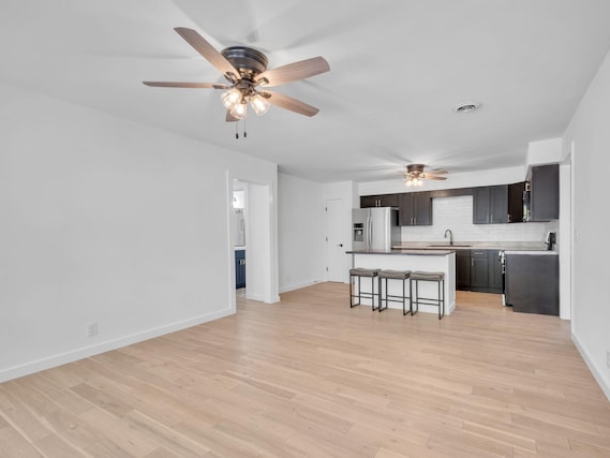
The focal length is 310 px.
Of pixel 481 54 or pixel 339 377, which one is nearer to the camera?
pixel 481 54

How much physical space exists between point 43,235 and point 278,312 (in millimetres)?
3075

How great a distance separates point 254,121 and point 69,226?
7.10ft

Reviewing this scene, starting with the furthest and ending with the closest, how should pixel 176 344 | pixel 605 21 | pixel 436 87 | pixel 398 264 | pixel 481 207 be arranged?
1. pixel 481 207
2. pixel 398 264
3. pixel 176 344
4. pixel 436 87
5. pixel 605 21

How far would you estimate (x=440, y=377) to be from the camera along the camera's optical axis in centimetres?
266

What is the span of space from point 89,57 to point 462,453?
11.6ft

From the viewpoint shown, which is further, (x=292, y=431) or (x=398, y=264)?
(x=398, y=264)

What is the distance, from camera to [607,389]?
2235 millimetres

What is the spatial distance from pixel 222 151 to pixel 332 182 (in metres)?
3.70

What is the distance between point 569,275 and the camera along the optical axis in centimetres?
423

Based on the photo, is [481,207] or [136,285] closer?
[136,285]

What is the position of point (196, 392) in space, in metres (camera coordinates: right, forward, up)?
(-0.86, 2.54, -1.30)

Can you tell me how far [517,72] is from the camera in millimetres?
2435

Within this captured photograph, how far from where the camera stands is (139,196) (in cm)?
376

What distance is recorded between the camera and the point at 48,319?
303 centimetres

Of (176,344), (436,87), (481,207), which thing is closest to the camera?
(436,87)

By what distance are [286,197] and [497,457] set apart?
575cm

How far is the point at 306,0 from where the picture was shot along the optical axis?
5.55 feet

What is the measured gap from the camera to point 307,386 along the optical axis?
258 centimetres

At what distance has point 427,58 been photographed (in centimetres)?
226

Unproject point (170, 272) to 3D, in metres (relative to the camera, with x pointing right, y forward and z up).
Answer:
(-1.70, 4.06, -0.56)

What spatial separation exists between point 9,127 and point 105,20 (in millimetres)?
1737

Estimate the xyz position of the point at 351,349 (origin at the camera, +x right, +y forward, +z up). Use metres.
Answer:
(0.50, 3.36, -1.29)
